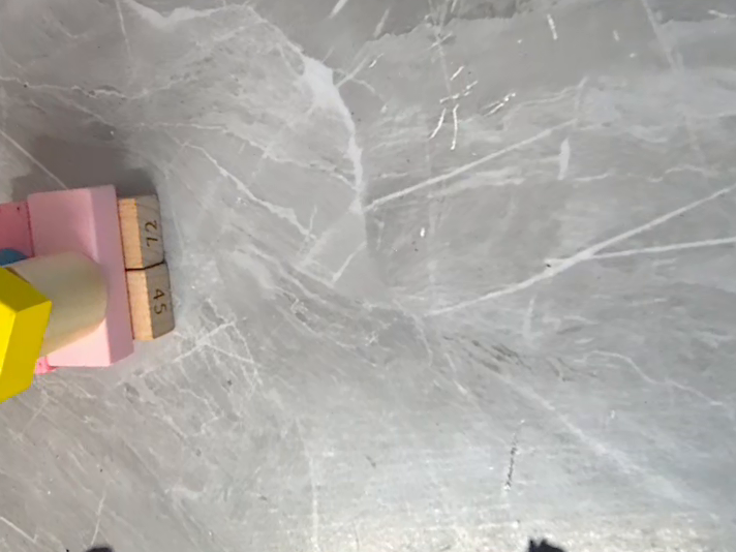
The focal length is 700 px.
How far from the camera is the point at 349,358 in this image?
248mm

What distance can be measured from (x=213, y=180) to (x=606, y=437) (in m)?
0.154

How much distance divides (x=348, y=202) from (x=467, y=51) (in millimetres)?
61

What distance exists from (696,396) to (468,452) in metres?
0.071

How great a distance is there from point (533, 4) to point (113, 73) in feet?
0.518

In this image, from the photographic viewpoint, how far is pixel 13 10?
267 millimetres

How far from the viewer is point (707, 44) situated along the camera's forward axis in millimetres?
194

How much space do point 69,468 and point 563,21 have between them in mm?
257

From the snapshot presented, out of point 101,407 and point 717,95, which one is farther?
point 101,407

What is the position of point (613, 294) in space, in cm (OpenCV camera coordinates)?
(7.3, 0.4, 21.6)

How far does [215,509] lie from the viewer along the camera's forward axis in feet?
0.919

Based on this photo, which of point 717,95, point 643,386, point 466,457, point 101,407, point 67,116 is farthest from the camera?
point 101,407

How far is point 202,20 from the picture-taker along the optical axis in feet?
0.792

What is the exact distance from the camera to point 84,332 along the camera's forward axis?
0.776 feet

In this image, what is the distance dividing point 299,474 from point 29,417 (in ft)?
0.424

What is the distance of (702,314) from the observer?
20.9 cm

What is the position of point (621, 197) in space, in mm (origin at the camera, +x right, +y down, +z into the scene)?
(74, -23, 209)

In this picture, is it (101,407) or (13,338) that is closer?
(13,338)

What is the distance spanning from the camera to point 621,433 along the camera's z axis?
0.224m

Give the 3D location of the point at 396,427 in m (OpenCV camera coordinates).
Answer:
(0.009, 0.047, 0.248)

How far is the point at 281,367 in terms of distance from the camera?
25.8 centimetres

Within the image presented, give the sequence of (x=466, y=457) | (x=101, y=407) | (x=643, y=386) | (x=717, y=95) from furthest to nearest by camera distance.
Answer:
1. (x=101, y=407)
2. (x=466, y=457)
3. (x=643, y=386)
4. (x=717, y=95)

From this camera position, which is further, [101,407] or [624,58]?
[101,407]
